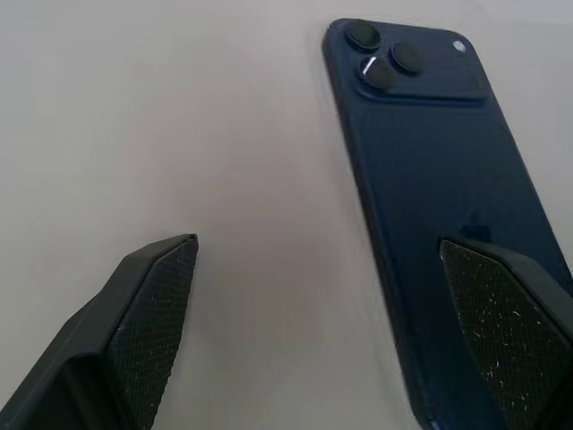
Query: How far apart are the spot at x=424, y=412 and the spot at x=489, y=379 in real space, point to point?
A) 3 millimeters
B) 27 millimeters
C) 12 millimeters
D) 6 millimeters
Result: B
Query: How far apart are the spot at x=377, y=367 and the spot at x=414, y=349 in real space, point to point? Roughly is fine.
Result: 12 millimeters
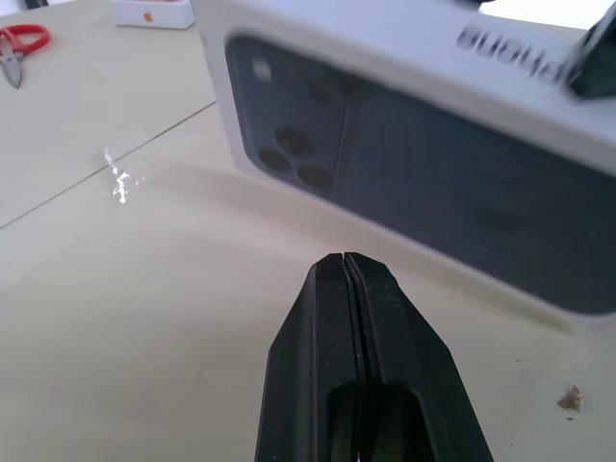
Query: How far apart are the spot at x=387, y=110 and the spot at x=229, y=75 in real space, point to point?
A) 30 millimeters
B) 60 millimeters
C) 118 millimeters
D) 234 millimeters
Result: B
Query: How far apart are the spot at x=244, y=16 and the spot at x=461, y=131 in real space, point to point?
A) 101 millimeters
B) 50 millimeters
C) 35 millimeters
D) 71 millimeters
Result: D
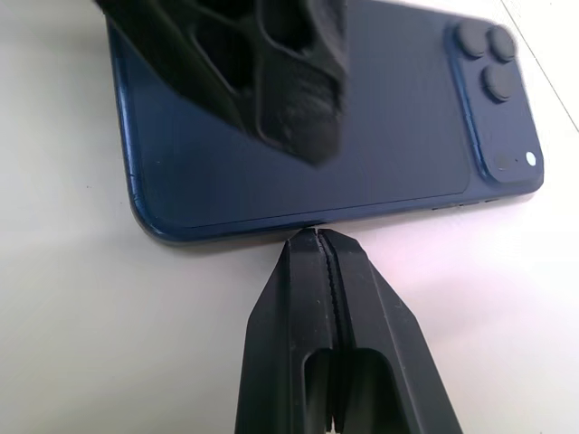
Query: How far apart are the spot at x=363, y=299 and the spot at x=454, y=108 in real space, point to point?
A) 101 millimeters
B) 480 millimeters
C) 220 millimeters
Result: A
Query: How far apart are the spot at x=177, y=187 and the spot at x=104, y=220 in real space, point to point? Roughly is fine.
Result: 21 millimeters
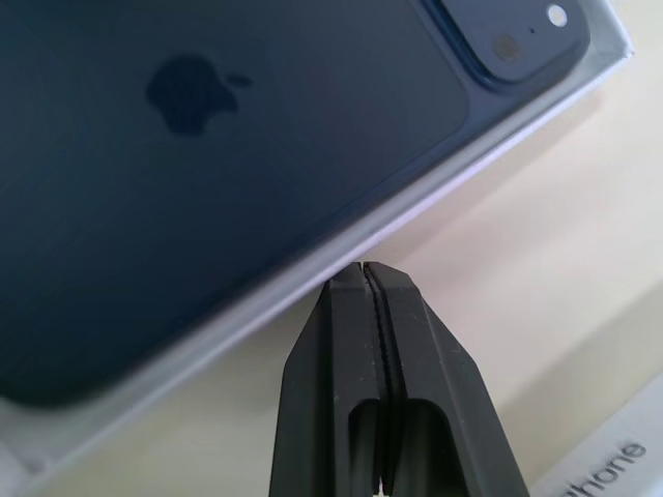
Query: How far apart are the spot at x=511, y=39 and the spot at x=164, y=122 in real space, point to point?
A) 299 millimeters
B) 154 millimeters
C) 578 millimeters
D) 80 millimeters
Result: D
Query: How far apart are the spot at x=494, y=298 and the spot at x=629, y=447 in real space, point to point?
A) 28 millimeters
B) 16 millimeters
C) 48 millimeters
Result: C
